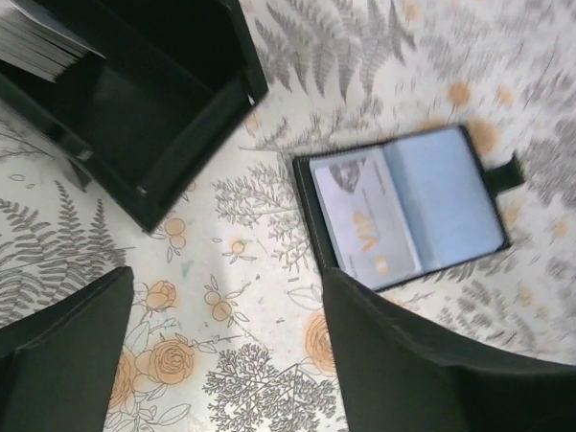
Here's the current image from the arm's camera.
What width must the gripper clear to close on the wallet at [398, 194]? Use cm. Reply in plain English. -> 10.0 centimetres
